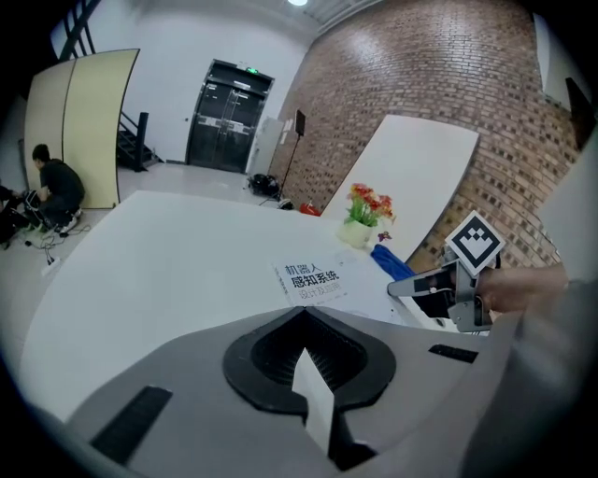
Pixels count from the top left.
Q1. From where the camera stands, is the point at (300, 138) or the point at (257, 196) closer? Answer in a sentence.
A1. I'd say the point at (300, 138).

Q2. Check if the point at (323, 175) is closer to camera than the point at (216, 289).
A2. No.

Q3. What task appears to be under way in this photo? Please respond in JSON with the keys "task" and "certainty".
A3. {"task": "handling items on a tabletop with hand-held grippers", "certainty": "moderate"}

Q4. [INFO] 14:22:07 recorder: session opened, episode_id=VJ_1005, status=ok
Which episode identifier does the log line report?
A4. The log line reports the episode identifier VJ_1005.

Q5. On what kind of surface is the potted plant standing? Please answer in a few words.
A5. A white tabletop.

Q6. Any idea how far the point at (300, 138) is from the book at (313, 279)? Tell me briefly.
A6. Straight line: 301.3 centimetres.

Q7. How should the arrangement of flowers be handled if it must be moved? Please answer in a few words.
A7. Grip the pot, not the blooms.

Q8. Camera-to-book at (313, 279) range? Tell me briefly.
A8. Close to 24.4 centimetres.

